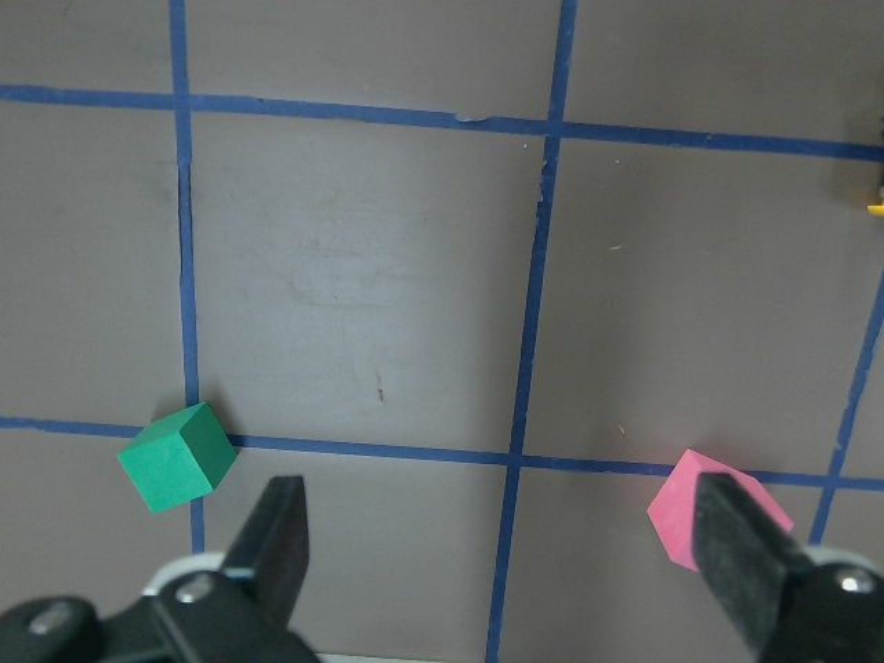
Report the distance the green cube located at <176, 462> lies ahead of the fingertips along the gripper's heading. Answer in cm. About 25.0 cm.
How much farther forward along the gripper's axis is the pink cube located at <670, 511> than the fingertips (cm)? About 27.7 cm, forward only.
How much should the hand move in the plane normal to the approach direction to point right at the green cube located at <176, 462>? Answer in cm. You'd move 20.1 cm to the left and 10.4 cm down.
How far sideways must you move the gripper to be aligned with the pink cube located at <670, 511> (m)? I'd say 0.136 m to the right.
